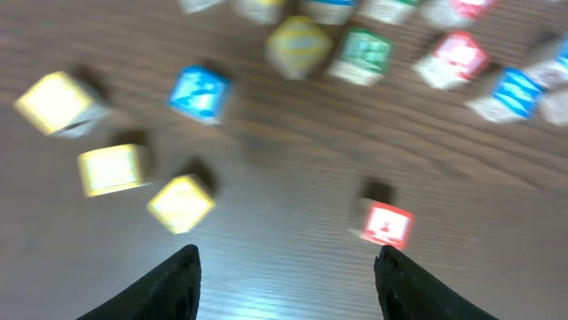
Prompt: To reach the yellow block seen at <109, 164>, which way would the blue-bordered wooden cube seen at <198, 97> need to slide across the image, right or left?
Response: left

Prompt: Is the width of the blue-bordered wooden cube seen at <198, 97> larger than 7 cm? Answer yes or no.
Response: No.

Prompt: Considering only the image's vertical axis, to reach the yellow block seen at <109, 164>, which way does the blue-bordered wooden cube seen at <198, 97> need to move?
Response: down

